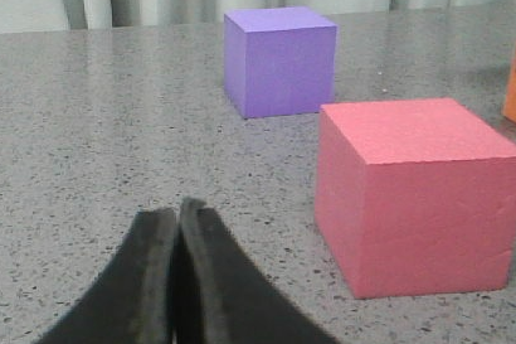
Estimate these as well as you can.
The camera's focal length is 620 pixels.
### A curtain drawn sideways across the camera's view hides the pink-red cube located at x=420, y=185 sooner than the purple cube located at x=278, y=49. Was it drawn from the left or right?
Right.

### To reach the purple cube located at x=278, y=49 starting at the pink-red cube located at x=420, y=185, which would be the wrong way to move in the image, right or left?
Right.

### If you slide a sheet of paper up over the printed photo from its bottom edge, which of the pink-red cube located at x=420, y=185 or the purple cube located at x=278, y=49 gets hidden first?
The pink-red cube.

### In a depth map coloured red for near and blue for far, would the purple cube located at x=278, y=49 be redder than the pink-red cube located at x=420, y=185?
No.

